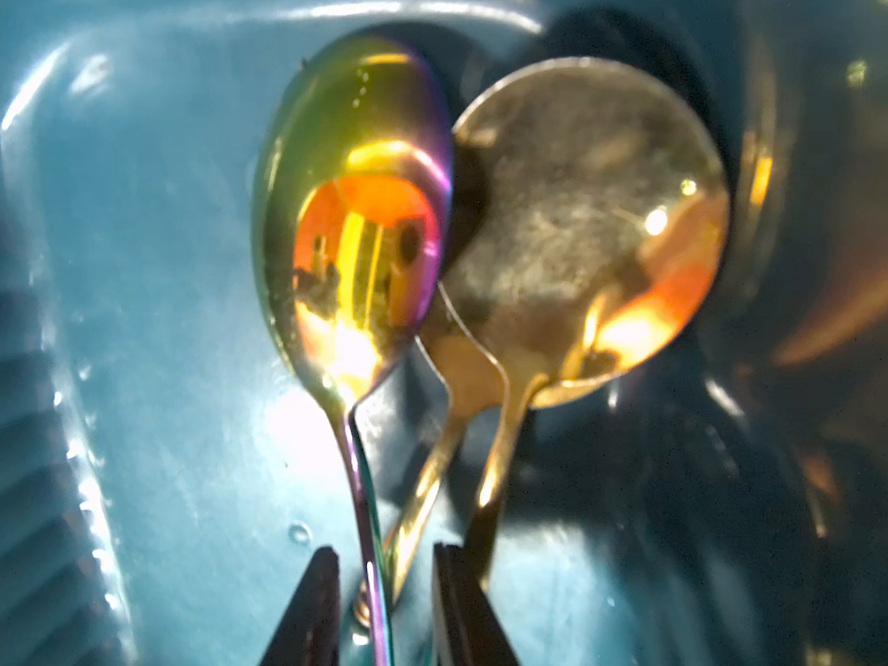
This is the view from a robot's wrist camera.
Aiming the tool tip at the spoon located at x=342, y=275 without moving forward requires 0.3 inches to the left and 2.3 inches up.
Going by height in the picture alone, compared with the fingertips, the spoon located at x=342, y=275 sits higher.
